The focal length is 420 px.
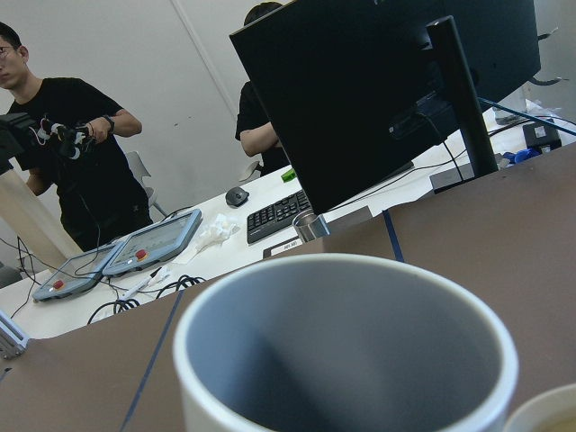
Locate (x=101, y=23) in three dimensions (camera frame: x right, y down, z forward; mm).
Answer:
(-1045, -1061, 2308)

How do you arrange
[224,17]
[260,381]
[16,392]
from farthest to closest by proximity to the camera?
[224,17] > [16,392] > [260,381]

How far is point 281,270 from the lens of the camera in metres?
0.140

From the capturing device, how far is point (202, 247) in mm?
1141

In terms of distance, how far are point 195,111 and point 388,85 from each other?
204.3 cm

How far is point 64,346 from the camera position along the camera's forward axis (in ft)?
2.631

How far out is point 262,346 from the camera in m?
0.141

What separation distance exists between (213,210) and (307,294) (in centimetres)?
123.2

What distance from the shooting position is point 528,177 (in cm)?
59.2

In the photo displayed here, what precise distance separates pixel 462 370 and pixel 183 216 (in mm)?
1275

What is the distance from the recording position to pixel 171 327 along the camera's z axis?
689 mm

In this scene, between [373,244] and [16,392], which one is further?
[16,392]

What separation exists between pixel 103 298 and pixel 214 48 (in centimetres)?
168.3

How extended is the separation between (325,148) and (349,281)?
0.539 metres

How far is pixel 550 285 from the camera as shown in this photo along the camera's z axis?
426 mm

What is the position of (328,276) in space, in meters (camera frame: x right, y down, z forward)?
(0.014, 0.021, 0.143)

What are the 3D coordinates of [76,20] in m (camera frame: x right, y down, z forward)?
(-1.182, -1.078, 2.300)

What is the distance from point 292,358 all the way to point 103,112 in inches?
75.15

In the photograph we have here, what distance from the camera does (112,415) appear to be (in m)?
0.570

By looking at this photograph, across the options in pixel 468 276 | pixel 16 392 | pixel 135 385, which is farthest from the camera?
pixel 16 392

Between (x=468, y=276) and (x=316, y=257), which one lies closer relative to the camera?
(x=316, y=257)

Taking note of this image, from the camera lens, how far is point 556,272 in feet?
1.435

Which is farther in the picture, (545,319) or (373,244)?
(373,244)
